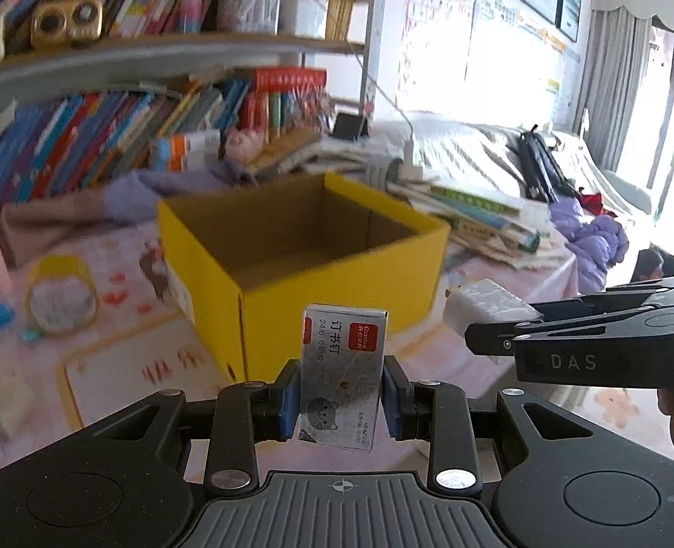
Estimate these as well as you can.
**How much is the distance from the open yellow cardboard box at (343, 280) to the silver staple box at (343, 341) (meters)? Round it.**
~0.18 m

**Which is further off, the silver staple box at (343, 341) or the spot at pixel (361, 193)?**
The spot at pixel (361, 193)

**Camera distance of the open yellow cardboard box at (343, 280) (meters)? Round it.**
~0.31 m

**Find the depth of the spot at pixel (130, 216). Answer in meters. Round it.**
~0.59 m

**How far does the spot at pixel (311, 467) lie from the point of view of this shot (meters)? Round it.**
~0.27 m

